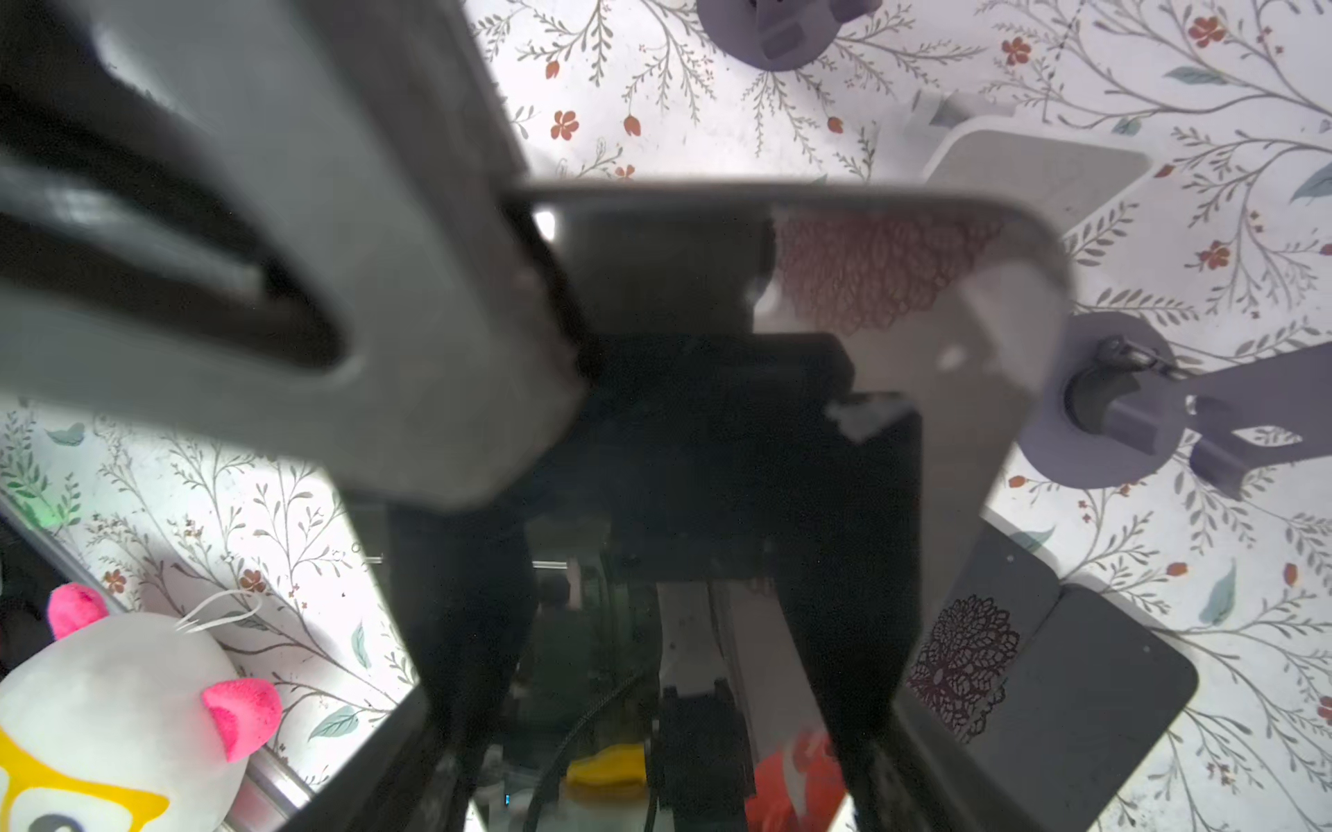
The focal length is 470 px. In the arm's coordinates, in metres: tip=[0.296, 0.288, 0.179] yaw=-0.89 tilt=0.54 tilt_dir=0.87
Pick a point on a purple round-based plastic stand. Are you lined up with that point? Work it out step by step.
Purple round-based plastic stand: at (770, 32)
Going straight down, the gripper lands at: (690, 520)
Error right in the picture ≈ 0.040 m
Error up in the picture ≈ 0.225 m
Picture right, in the arm's axes = (cos(yaw), sin(yaw)) = (cos(-0.89), sin(-0.89)) = (0.629, -0.777)
Picture up, in the arm's axes = (-sin(yaw), cos(yaw)) = (0.777, 0.629)
Move = error right × picture right + error up × picture up = 0.040 × (0.629, -0.777) + 0.225 × (0.777, 0.629) = (0.200, 0.110) m
Target = tip + move = (0.296, 0.288) + (0.200, 0.110) = (0.496, 0.398) m
Distance to move = √(0.200² + 0.110²) = 0.228 m
Lined up (within 0.02 m)? 0.228 ≥ 0.02, so no
